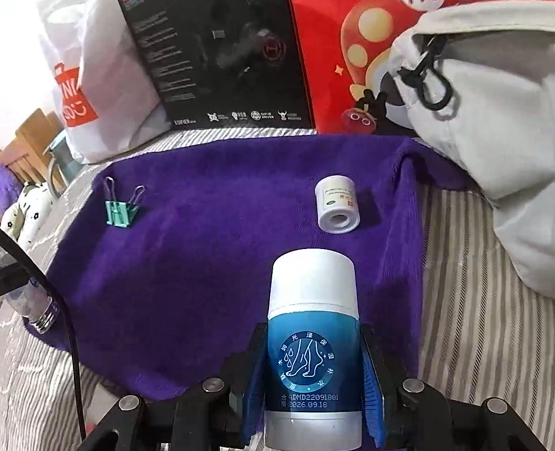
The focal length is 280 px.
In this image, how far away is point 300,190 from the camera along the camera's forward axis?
0.767 ft

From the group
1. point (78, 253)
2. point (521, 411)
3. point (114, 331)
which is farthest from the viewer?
point (78, 253)

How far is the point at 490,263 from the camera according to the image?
0.517ft

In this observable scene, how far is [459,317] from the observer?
0.14 meters

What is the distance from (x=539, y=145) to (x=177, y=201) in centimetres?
29.0

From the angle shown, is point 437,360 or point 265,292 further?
point 265,292

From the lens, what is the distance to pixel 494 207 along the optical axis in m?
0.16

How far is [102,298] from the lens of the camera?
0.732 feet

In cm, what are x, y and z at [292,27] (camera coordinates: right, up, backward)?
(0.7, 18.2, -21.4)

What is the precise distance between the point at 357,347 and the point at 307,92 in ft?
0.83

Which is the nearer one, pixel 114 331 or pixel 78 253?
pixel 114 331

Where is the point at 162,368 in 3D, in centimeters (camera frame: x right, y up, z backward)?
(-8.3, -9.6, -16.8)

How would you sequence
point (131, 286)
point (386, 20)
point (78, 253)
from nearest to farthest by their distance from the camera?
point (386, 20) < point (131, 286) < point (78, 253)

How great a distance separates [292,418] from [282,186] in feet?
0.62

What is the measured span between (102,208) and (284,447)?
12.22 inches

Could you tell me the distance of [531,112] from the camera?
92 mm

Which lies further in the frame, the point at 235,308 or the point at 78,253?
the point at 78,253

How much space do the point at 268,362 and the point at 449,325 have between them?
120 mm

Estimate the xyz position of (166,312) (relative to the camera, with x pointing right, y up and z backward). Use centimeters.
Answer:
(-8.6, -6.3, -19.6)

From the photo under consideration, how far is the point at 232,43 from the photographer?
245 millimetres

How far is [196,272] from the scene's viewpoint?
211mm

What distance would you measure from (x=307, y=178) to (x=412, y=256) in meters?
0.12

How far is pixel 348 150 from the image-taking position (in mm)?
215
